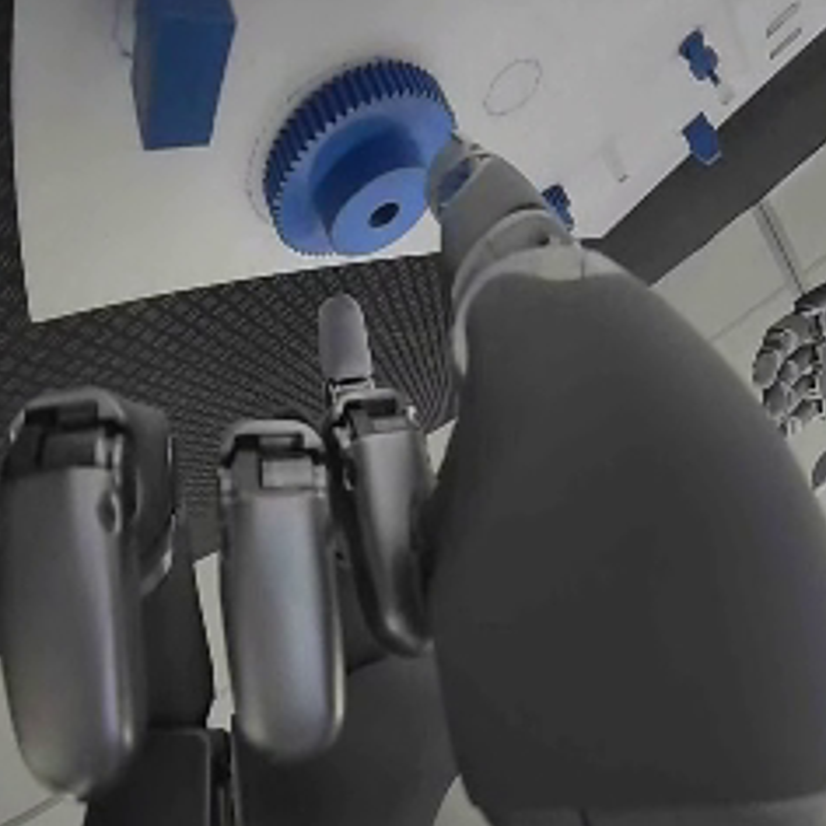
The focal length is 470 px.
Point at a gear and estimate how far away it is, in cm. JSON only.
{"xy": [362, 159], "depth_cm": 11.7}
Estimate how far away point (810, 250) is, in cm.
122.5
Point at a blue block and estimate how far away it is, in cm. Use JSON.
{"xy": [180, 40], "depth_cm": 5.3}
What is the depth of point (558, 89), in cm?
17.1
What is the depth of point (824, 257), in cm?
120.3
